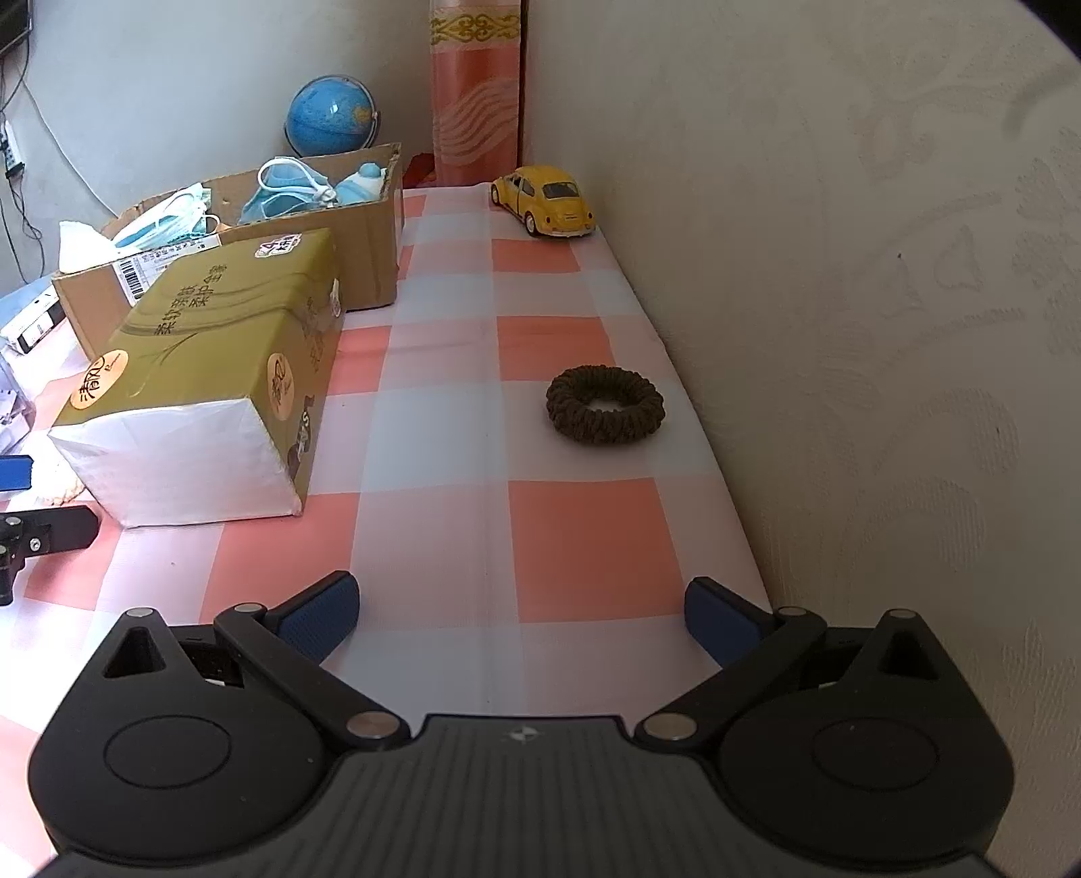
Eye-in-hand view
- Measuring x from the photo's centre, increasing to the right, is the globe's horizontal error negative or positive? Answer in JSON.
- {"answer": "negative"}
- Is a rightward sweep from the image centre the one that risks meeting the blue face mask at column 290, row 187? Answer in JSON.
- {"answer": "no"}
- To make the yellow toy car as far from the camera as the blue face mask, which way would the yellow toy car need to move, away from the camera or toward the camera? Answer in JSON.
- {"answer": "toward the camera"}
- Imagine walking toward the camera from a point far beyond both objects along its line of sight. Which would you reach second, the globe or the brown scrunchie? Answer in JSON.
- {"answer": "the brown scrunchie"}
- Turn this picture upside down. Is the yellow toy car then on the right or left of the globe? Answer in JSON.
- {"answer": "left"}
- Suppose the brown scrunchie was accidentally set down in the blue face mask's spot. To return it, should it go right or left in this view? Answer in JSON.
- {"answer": "right"}
